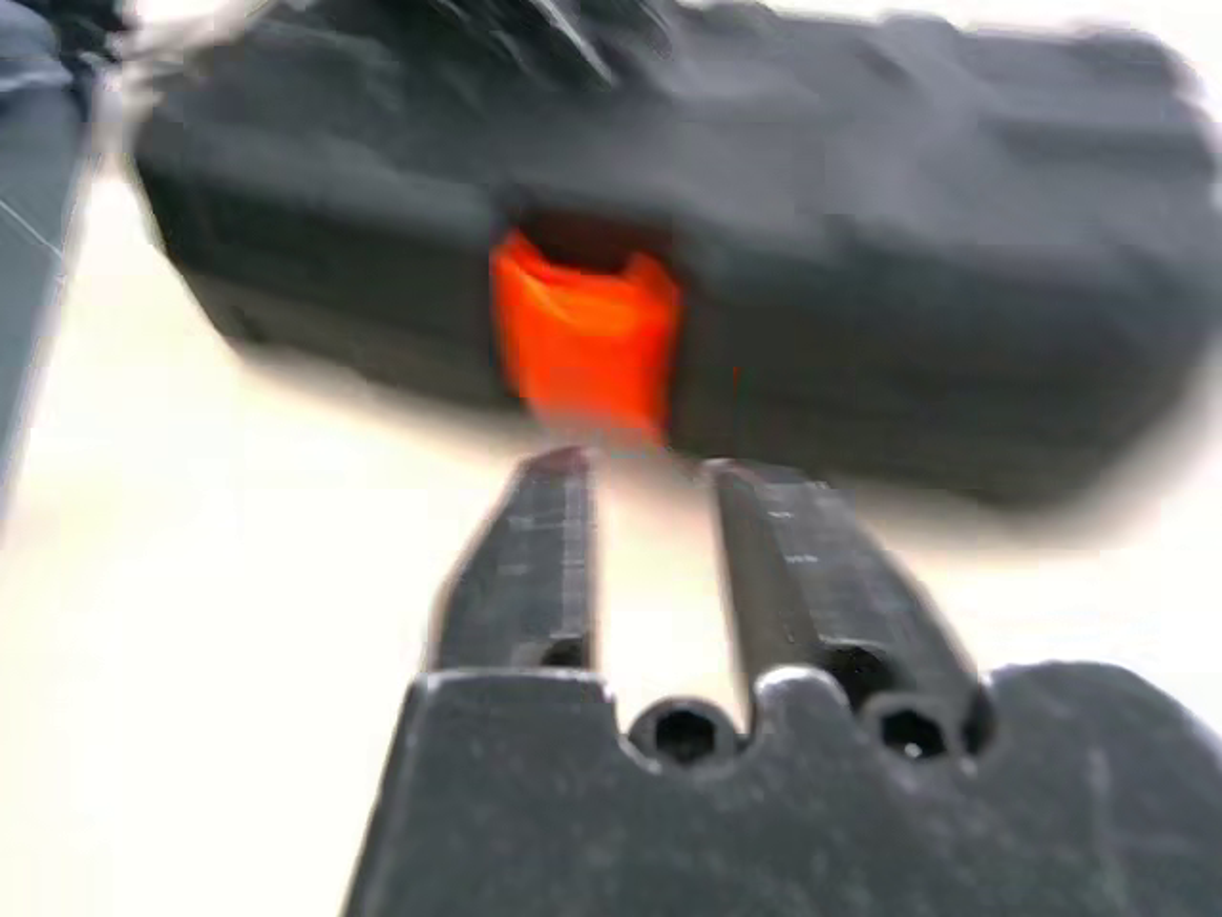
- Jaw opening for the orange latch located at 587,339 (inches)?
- 1.4 in.
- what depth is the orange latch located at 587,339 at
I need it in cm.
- 14.3 cm.
